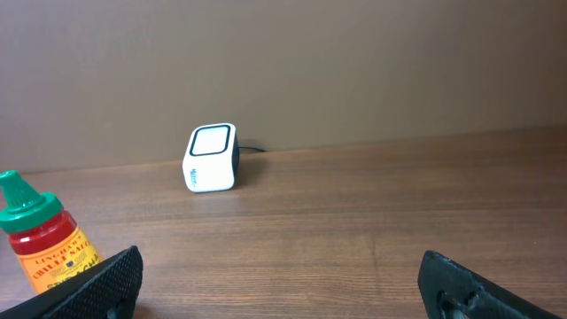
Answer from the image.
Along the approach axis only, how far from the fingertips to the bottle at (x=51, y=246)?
Something like 0.108 m.
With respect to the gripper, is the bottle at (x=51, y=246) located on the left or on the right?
It's left for the bottle at (x=51, y=246).
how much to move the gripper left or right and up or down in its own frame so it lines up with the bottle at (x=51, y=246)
It's 0.187 m to the left and 0.090 m down in the gripper's frame.
